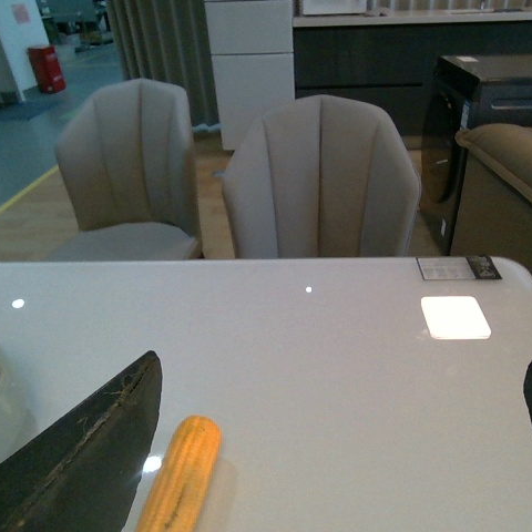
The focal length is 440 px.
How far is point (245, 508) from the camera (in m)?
0.416
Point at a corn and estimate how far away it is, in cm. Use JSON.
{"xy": [178, 477], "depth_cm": 40.0}
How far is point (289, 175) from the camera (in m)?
1.072
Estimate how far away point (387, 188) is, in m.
1.066
